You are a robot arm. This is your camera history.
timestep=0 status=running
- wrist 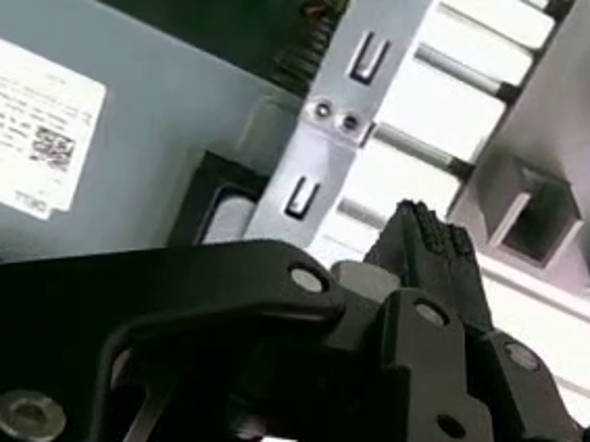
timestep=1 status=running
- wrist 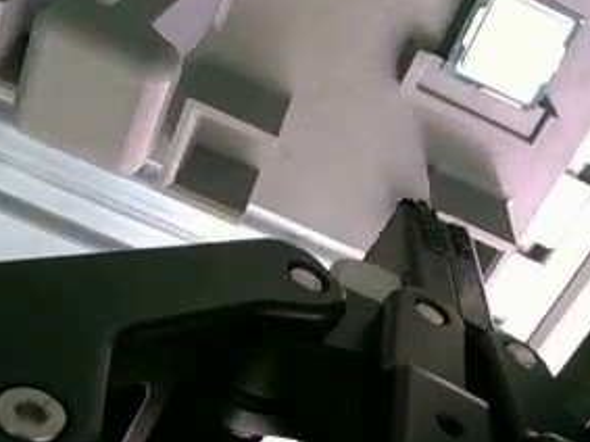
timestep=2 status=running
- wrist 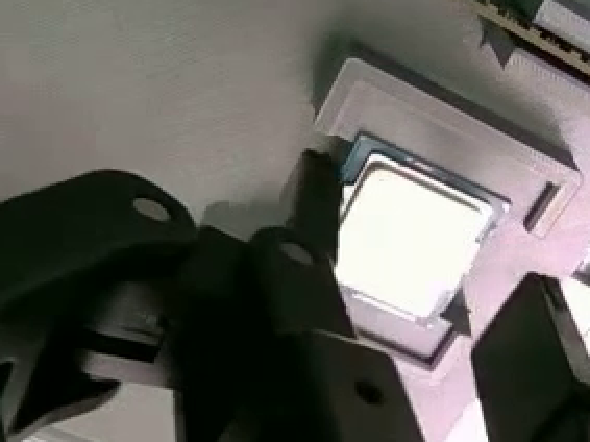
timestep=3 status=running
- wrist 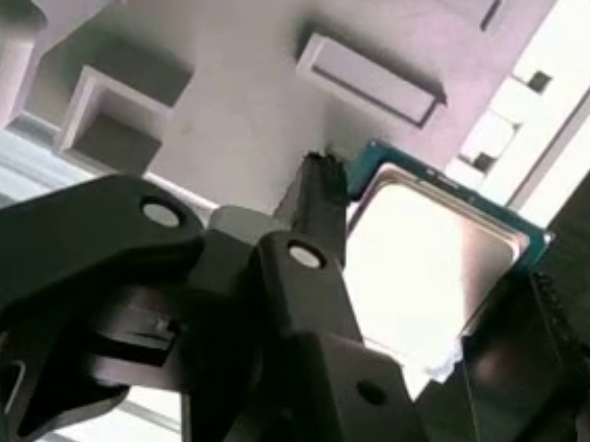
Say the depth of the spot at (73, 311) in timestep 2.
The camera is 10.0cm from the spot at (73, 311) in timestep 2.
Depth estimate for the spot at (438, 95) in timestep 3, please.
Roughly 32.5cm.
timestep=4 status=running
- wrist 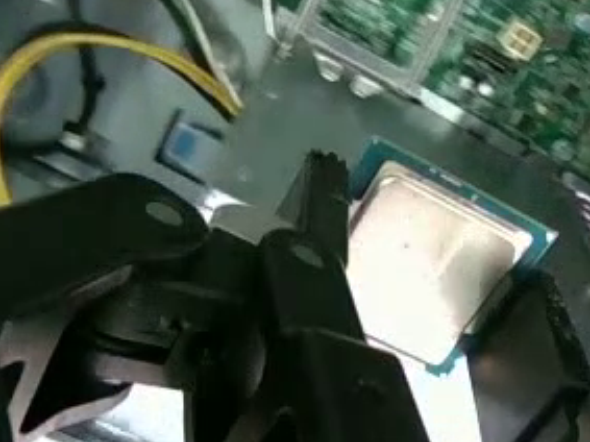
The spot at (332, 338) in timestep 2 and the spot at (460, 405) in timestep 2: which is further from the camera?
The spot at (460, 405) in timestep 2, it's more distant.
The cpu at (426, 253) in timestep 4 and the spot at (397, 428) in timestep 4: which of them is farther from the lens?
It's the cpu at (426, 253) in timestep 4.
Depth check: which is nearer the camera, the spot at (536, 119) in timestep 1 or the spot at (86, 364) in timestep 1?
The spot at (86, 364) in timestep 1 is closer.
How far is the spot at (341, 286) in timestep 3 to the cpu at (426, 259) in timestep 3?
Around 4.2cm, point to point.
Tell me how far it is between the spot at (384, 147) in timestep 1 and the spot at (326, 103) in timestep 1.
My estimate is 2.8cm.
